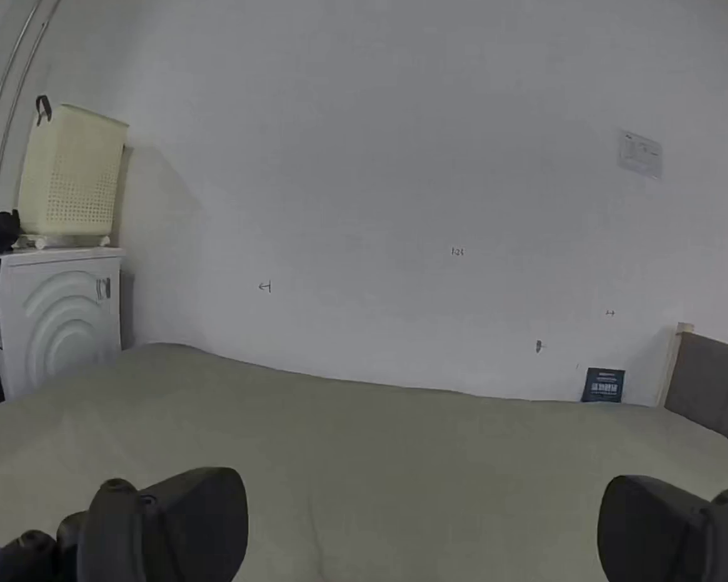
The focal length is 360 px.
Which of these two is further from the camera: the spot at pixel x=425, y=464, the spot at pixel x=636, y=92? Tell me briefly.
That's the spot at pixel x=636, y=92.
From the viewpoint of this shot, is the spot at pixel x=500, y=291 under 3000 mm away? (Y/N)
Y
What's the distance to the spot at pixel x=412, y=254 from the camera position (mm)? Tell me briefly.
The camera is 1176 mm from the spot at pixel x=412, y=254.
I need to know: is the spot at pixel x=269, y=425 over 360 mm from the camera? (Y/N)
Y
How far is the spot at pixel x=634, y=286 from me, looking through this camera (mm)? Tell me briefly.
Its depth is about 1069 mm.
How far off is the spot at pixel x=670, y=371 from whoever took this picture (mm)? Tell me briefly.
It's 999 mm away.
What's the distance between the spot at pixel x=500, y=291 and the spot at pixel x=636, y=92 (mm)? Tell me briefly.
The distance is about 1045 mm.
